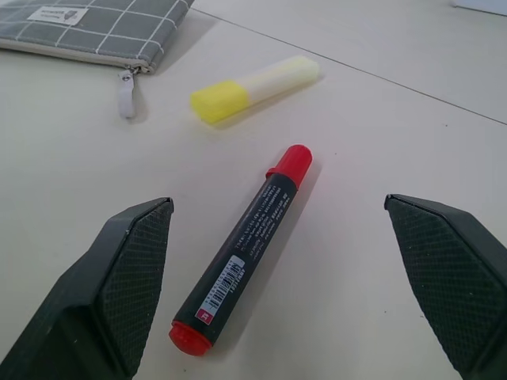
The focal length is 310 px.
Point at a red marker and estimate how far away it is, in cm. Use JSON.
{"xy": [200, 321], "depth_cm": 12.5}
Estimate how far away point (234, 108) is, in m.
0.227
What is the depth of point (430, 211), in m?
0.079
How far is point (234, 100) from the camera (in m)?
0.224
